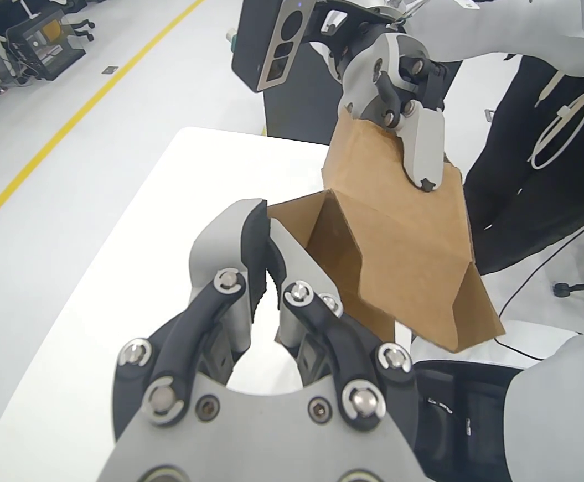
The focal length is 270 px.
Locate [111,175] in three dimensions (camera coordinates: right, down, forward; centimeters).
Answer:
(-108.0, -39.2, 144.5)

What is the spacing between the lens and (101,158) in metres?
1.507

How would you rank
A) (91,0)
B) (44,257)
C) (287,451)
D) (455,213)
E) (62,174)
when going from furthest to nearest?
(91,0) → (62,174) → (44,257) → (455,213) → (287,451)

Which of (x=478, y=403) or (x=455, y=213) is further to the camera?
(x=478, y=403)

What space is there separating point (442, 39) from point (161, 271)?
1.727 feet

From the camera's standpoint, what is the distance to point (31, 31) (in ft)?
5.559

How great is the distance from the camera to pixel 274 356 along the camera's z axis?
1.397 ft

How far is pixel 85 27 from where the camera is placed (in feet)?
7.771

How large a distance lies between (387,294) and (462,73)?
2493 millimetres

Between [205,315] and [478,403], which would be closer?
[205,315]

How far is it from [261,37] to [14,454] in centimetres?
65.1

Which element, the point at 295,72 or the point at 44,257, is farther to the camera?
the point at 44,257

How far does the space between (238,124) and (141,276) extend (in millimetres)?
1438

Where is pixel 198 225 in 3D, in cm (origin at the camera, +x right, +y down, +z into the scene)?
(-19.3, -3.2, 53.0)

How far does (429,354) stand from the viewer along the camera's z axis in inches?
30.05

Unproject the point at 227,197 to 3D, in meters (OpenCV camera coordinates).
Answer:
(-0.140, -0.095, 0.561)

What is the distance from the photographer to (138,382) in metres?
0.064

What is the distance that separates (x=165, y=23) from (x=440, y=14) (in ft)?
10.759

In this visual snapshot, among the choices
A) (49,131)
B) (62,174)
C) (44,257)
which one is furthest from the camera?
(49,131)

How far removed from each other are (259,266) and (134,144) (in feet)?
6.142

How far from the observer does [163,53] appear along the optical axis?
2093mm

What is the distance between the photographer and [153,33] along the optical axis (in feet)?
7.478

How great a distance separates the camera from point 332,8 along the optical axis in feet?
0.621
